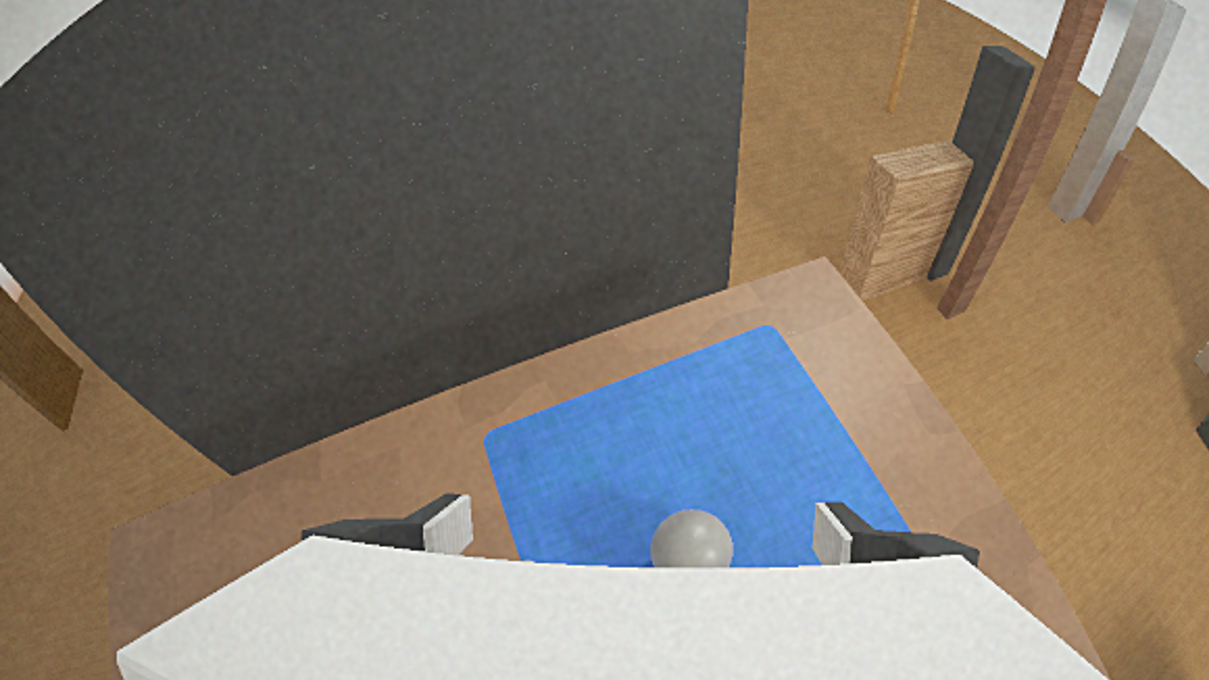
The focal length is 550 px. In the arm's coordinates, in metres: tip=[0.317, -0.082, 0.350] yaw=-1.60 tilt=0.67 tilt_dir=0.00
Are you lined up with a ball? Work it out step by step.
Ball: at (691, 543)
Where the gripper would land if lowered vertically: (668, 642)
Gap right in the picture ≈ 0.017 m
Gap up in the picture ≈ 0.070 m
Picture right, in the arm's axes = (cos(yaw), sin(yaw)) = (cos(-1.60), sin(-1.60)) = (-0.029, -1.000)
Picture up, in the arm's axes = (-sin(yaw), cos(yaw)) = (1.000, -0.029)
Move = gap right × picture right + gap up × picture up = 0.017 × (-0.029, -1.000) + 0.070 × (1.000, -0.029) = (0.070, -0.019) m
New position = tip + move = (0.317, -0.082) + (0.070, -0.019) = (0.387, -0.101) m
Length of the move = √(0.070² + (-0.019)²) = 0.073 m
Lined up (within 0.02 m)? 0.073 ≥ 0.02, so no
